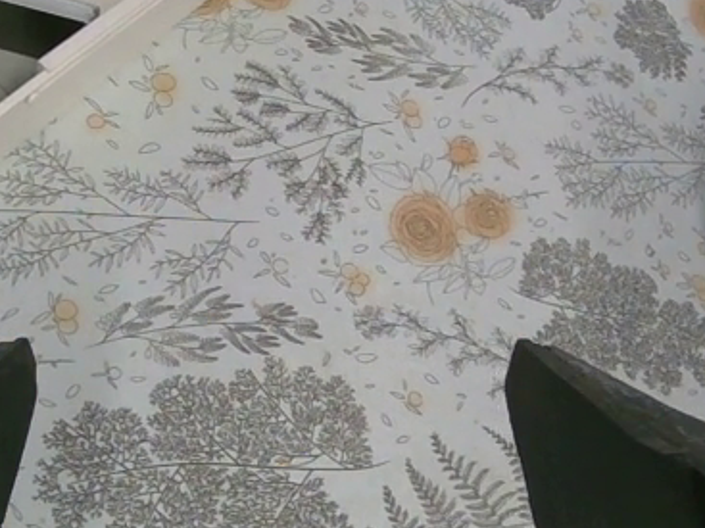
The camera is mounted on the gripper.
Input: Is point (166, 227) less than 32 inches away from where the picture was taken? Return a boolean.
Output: true
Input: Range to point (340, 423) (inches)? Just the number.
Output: 15.7
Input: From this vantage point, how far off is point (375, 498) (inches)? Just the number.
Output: 15.5
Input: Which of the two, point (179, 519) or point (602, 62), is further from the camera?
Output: point (602, 62)
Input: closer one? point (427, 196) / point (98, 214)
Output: point (98, 214)
